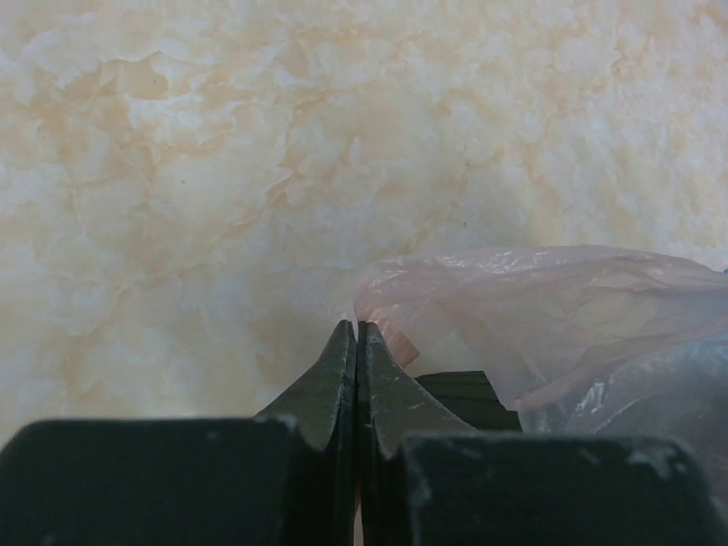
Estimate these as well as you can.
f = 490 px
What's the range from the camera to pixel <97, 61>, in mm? about 281 millimeters
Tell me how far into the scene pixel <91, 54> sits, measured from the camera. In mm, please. about 280 millimeters
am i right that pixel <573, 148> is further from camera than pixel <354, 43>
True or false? true
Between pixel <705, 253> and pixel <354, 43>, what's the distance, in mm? about 387 millimeters
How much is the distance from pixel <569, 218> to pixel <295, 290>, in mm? about 242 millimeters
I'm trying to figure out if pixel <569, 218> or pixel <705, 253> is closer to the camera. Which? pixel <569, 218>
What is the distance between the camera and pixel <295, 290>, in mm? about 311 millimeters
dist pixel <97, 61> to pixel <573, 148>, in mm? about 363 millimeters
